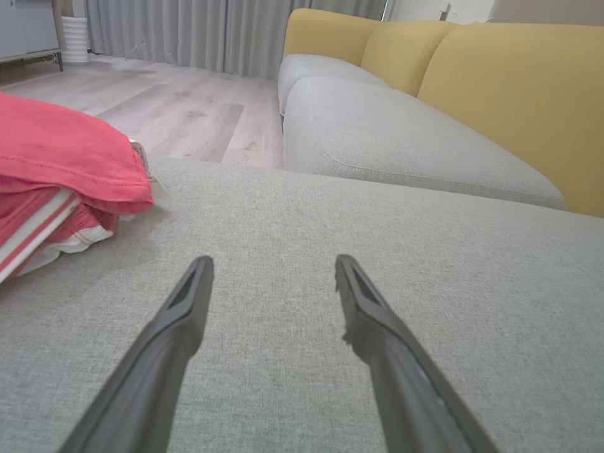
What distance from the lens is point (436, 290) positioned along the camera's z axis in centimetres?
23.8

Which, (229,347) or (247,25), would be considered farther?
(247,25)

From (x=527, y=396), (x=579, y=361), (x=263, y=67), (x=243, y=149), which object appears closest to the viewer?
(x=527, y=396)

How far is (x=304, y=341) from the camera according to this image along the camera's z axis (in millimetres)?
181

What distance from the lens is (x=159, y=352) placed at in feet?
0.21

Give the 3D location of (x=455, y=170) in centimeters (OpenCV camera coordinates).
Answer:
(29.9, -10.8, 63.3)

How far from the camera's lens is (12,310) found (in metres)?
0.16

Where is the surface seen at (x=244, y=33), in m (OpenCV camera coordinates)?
(-0.585, -1.962, 3.145)

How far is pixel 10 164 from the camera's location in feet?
0.50

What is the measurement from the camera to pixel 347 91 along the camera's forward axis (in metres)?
1.12

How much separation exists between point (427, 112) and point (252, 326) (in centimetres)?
104.8

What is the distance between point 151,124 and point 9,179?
1.60 metres

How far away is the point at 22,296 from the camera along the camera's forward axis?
16.7 centimetres

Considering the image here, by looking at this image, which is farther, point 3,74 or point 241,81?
point 241,81

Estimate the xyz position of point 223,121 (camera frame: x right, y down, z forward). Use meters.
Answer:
(-0.458, -0.612, 1.791)

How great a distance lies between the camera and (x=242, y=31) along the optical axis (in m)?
3.13

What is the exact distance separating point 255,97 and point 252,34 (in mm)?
1153

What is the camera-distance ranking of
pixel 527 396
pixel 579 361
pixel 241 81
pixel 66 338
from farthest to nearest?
pixel 241 81 → pixel 579 361 → pixel 527 396 → pixel 66 338

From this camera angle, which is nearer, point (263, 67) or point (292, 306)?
point (292, 306)

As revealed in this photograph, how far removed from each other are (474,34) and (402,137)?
2.803 feet

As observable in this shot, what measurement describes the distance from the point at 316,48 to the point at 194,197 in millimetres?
2641

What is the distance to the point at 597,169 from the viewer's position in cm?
67.7

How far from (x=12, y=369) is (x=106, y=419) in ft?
0.47
